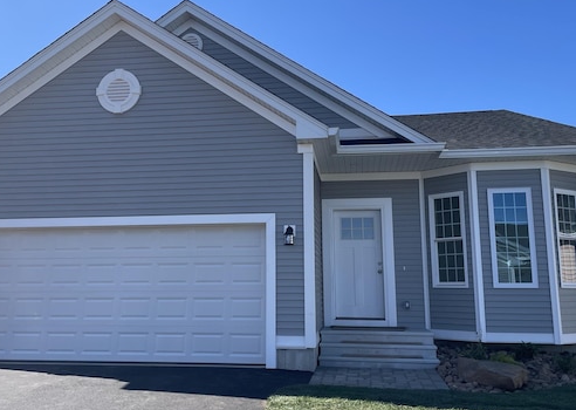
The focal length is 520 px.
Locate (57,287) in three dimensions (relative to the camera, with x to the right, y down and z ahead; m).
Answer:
(-3.76, 1.35, 8.32)

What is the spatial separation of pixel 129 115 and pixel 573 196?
7.96 metres

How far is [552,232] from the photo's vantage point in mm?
8994

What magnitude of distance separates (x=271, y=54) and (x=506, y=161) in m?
4.89

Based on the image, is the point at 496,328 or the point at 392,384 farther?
the point at 496,328

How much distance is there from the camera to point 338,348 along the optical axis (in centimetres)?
842

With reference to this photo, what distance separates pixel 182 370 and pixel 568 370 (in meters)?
5.74

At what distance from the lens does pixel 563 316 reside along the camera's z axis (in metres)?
8.90

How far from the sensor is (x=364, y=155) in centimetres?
887

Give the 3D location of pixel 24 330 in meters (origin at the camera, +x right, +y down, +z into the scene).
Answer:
(-4.31, 2.05, 8.32)

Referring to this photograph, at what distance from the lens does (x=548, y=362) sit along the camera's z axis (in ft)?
27.5

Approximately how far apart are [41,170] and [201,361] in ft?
13.4

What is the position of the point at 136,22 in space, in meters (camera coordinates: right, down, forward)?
(-2.48, -2.98, 8.29)

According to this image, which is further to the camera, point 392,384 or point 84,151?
point 84,151

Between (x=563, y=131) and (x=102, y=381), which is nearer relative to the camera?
(x=102, y=381)

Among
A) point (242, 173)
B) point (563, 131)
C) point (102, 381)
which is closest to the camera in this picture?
point (102, 381)

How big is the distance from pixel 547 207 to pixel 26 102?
910cm

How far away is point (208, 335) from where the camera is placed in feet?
26.3

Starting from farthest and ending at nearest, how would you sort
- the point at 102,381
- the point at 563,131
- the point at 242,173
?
the point at 563,131, the point at 242,173, the point at 102,381

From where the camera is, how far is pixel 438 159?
9191mm

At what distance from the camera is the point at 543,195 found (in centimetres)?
908

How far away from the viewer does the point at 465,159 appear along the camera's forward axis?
918 centimetres

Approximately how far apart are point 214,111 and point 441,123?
5.64 metres
